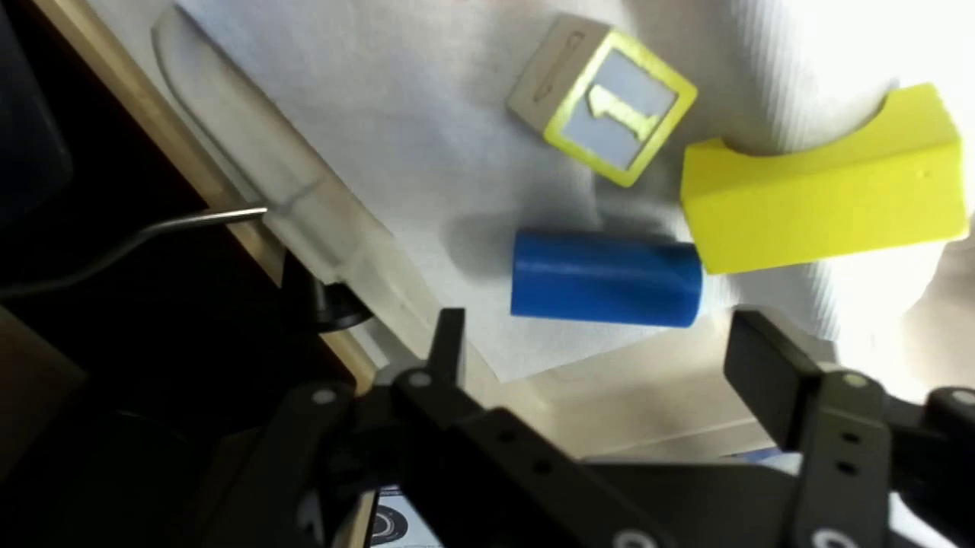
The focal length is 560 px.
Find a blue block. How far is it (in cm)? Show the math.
Location: (605, 279)
Opposite edges: (512, 271), (703, 284)
Span in pixels = √((703 − 512)² + (284 − 271)²) = 191 px
Actual span ≈ 6.2 cm
Depth = focal length × actual span ÷ span in pixels = 560 × 6.2 ÷ 191 = 18.2 cm
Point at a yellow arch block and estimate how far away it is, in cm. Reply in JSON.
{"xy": [826, 199], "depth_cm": 14.0}
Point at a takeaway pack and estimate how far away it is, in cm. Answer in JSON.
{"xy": [647, 399], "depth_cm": 25.0}
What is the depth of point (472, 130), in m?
0.17
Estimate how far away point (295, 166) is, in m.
0.18
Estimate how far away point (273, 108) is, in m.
0.17
